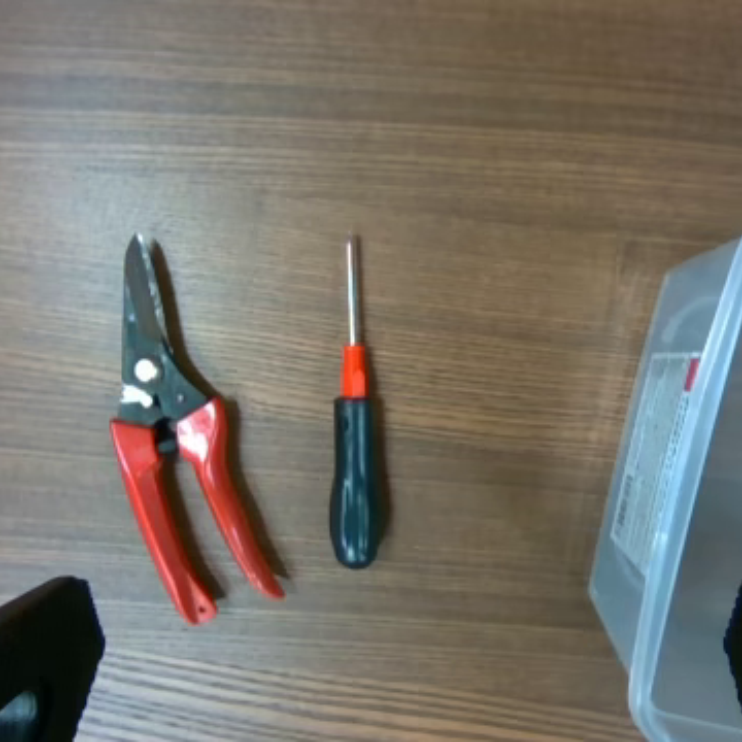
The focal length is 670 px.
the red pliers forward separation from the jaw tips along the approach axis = 18.7 cm
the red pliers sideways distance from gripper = Left: 11.2 cm
